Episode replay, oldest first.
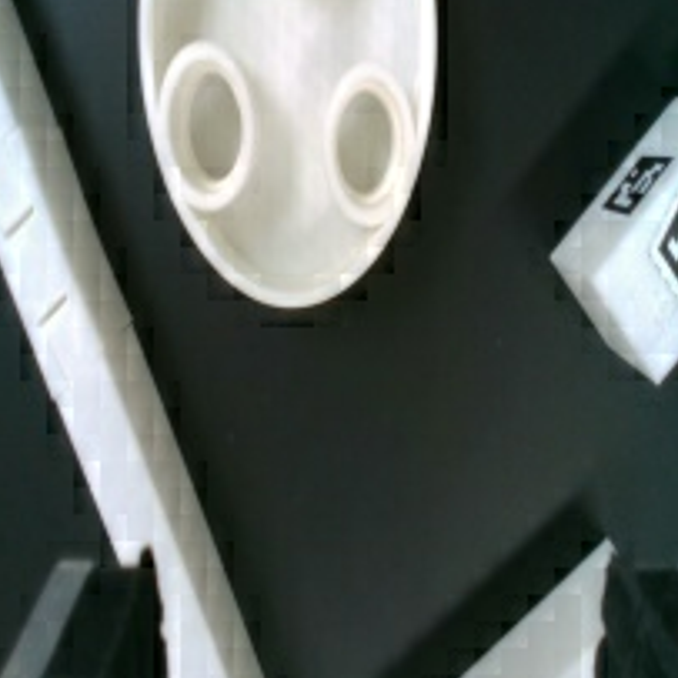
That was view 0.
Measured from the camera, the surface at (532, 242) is 22.0 cm away.
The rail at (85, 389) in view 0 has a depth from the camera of 18.9 cm.
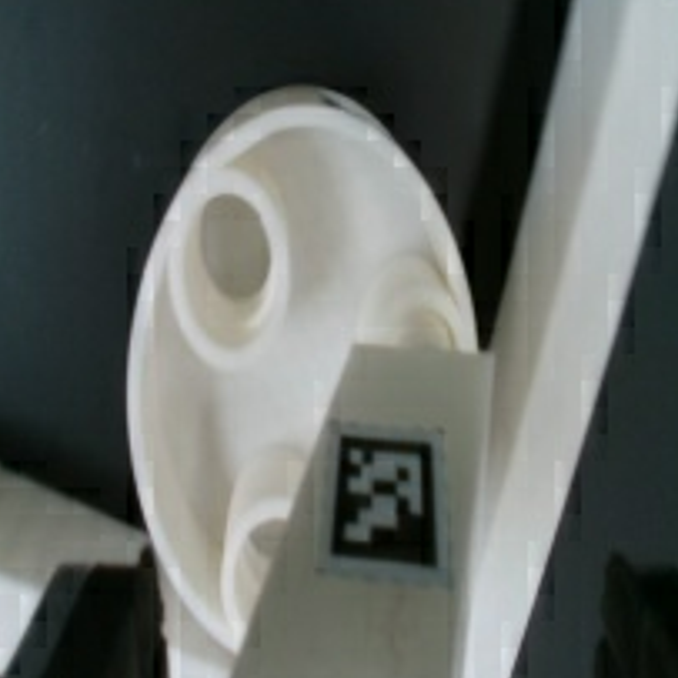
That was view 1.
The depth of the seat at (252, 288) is 16.7 cm.
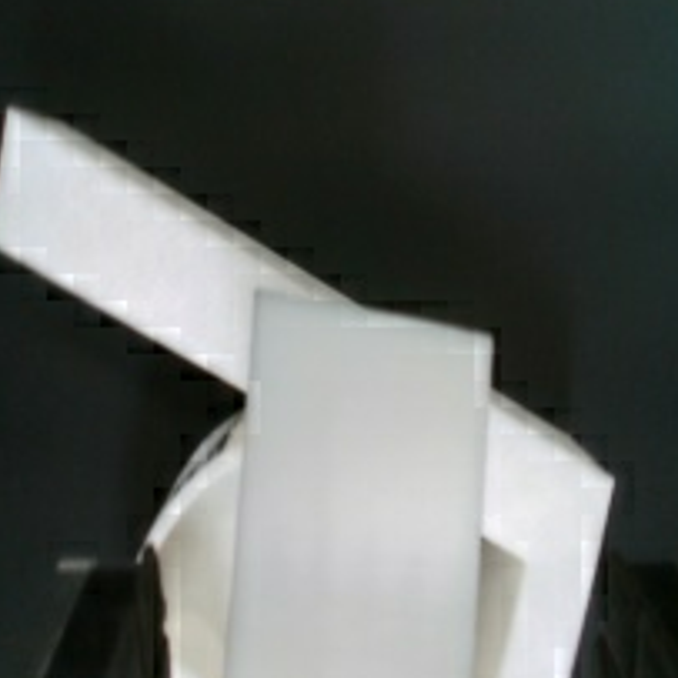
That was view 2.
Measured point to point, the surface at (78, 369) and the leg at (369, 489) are 12.7 cm apart.
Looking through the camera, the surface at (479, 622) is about 16.9 cm away.
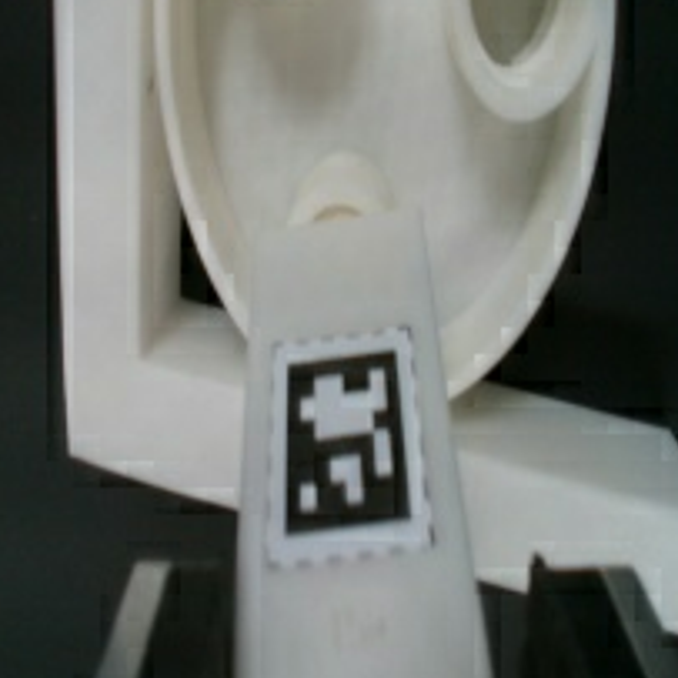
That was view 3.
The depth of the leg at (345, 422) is 7.5 cm.
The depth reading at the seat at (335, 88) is 13.9 cm.
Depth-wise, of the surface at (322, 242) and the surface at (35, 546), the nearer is the surface at (322, 242).
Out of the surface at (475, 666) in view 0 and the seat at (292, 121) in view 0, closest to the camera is the seat at (292, 121) in view 0.
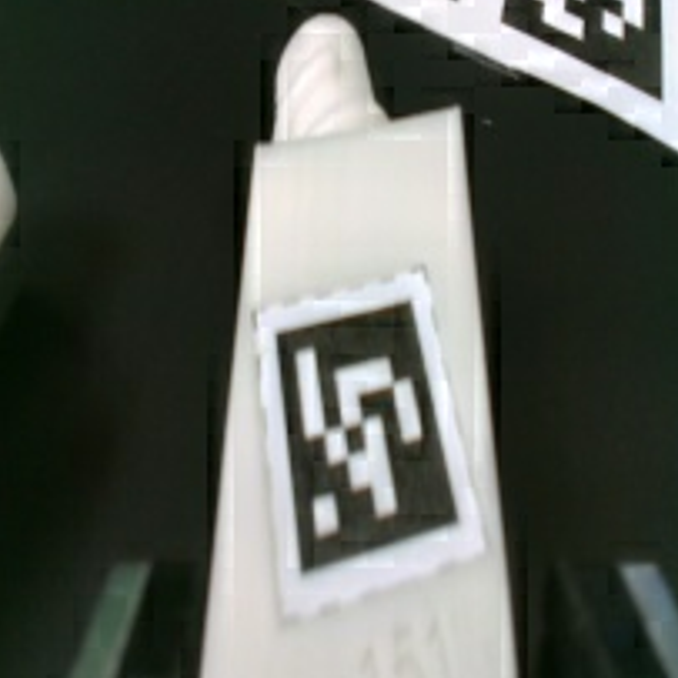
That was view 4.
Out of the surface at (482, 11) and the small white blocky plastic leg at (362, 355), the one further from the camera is the surface at (482, 11).
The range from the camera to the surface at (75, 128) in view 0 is 20.8 cm.
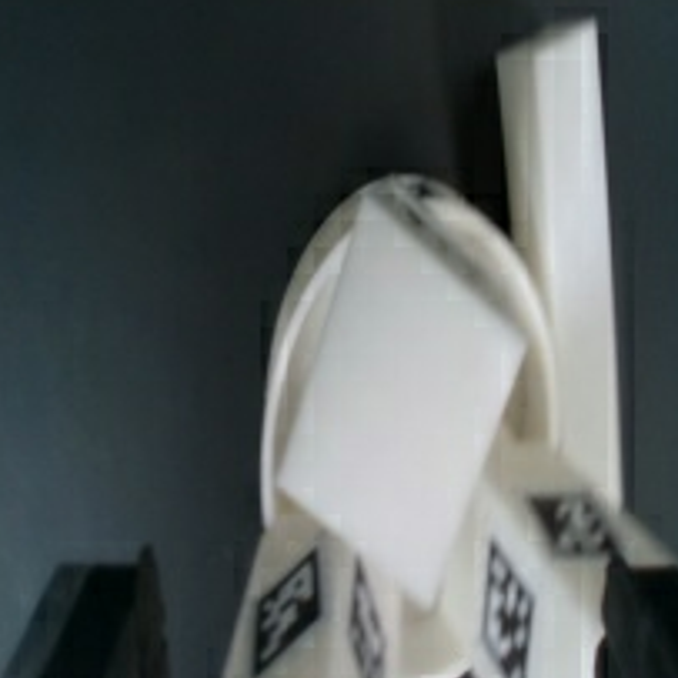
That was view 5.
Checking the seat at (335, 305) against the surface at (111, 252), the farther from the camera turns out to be the surface at (111, 252).
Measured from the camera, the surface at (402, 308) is 9.7 cm away.
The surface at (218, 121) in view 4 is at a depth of 13.7 cm.
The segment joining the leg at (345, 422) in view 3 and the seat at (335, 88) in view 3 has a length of 7.7 cm.
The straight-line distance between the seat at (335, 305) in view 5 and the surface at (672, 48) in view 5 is 17.3 cm.
